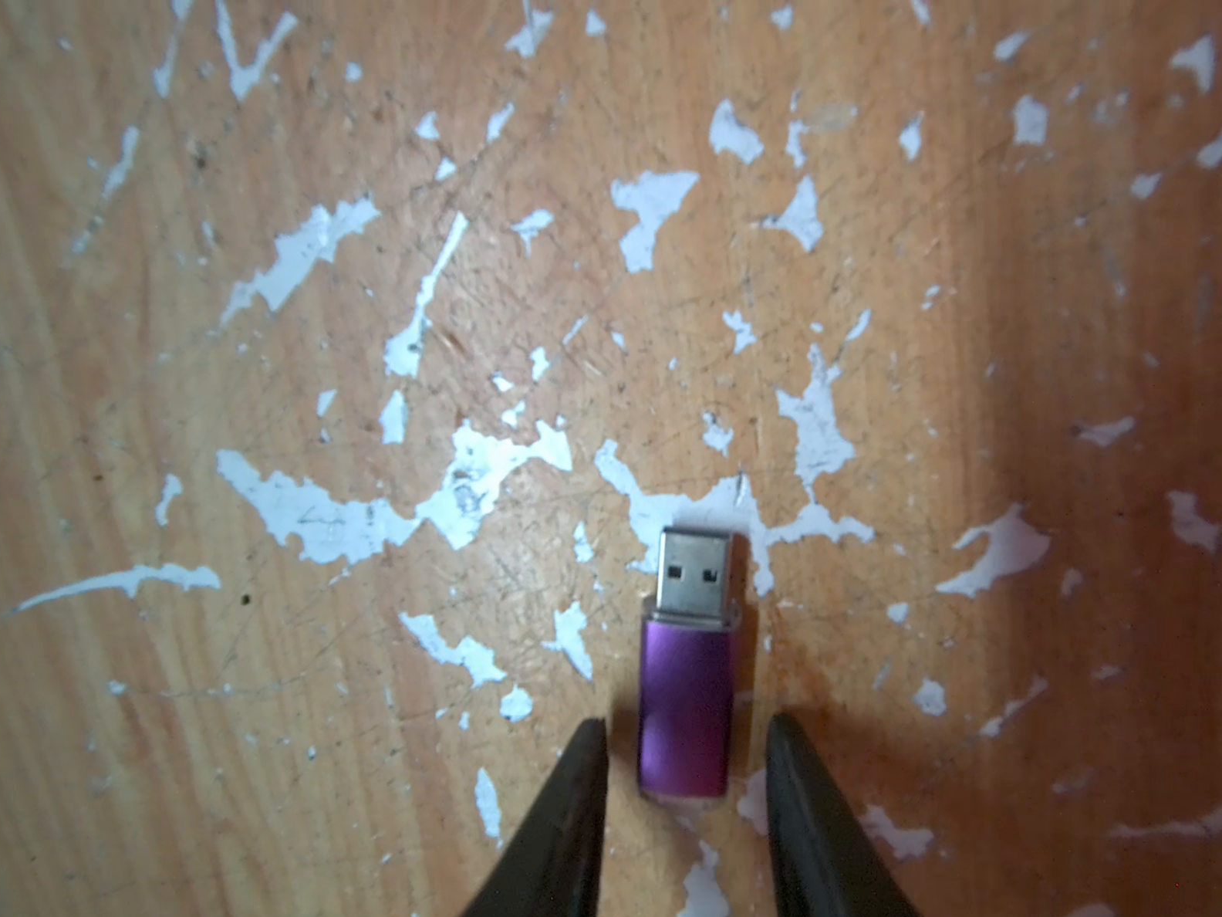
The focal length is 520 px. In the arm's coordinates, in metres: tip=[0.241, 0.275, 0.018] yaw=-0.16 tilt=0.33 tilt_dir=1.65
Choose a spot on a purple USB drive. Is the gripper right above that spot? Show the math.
Purple USB drive: at (691, 615)
Spot straight below the gripper: (693, 748)
Offset right in the image ≈ 0.000 m
Offset up in the image ≈ 0.024 m
Image right, in the arm's axes = (cos(yaw), sin(yaw)) = (cos(-0.16), sin(-0.16)) = (0.987, -0.159)
Image up, in the arm's axes = (-sin(yaw), cos(yaw)) = (0.159, 0.987)
Move = offset right × image right + offset up × image up = 0.000 × (0.987, -0.159) + 0.024 × (0.159, 0.987) = (0.004, 0.024) m
New position = tip + move = (0.241, 0.275) + (0.004, 0.024) = (0.245, 0.299) m
Distance to move = √(0.004² + 0.024²) = 0.024 m
Lined up (within 0.02 m)? 0.024 ≥ 0.02, so no
